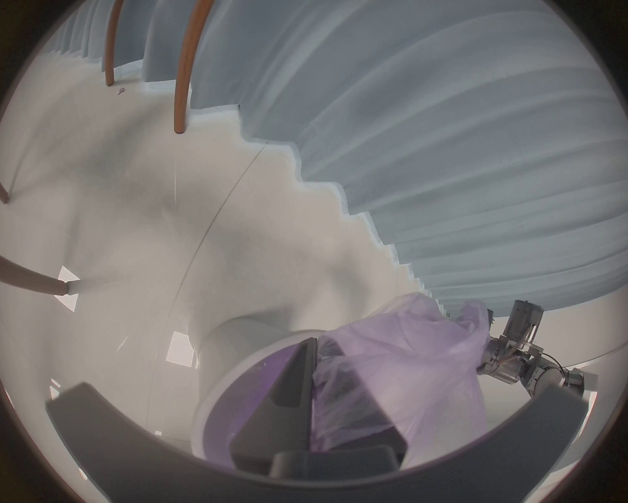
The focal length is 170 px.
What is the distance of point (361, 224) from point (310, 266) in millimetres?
324

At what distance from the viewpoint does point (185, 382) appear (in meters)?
0.232

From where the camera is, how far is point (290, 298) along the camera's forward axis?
1.379 ft

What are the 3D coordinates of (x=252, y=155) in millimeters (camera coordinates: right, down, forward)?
(-170, -265, 418)

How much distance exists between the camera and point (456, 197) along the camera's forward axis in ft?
1.385

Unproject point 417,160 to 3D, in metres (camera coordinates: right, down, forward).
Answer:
(0.279, -0.242, 0.377)

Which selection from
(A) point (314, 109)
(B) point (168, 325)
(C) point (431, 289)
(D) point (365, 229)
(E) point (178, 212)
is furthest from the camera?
(C) point (431, 289)

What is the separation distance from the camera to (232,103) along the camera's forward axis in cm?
34.8

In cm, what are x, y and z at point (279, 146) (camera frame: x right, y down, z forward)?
(-10.9, -33.1, 47.9)

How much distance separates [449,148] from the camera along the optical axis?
0.308 metres

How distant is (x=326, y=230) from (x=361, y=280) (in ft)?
0.766

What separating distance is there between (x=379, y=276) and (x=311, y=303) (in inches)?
14.75

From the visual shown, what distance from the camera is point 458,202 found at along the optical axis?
0.425m

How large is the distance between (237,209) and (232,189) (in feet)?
0.168

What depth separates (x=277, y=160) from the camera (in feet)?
1.542

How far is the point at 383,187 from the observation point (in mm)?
468

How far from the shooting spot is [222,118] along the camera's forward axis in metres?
0.369

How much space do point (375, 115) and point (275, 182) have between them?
305 millimetres

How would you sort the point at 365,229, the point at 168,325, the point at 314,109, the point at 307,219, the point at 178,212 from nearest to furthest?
the point at 168,325 < the point at 178,212 < the point at 314,109 < the point at 307,219 < the point at 365,229

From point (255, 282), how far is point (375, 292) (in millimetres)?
485

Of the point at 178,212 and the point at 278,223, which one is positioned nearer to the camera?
the point at 178,212

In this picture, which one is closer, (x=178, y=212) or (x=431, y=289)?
(x=178, y=212)

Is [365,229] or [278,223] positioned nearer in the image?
[278,223]
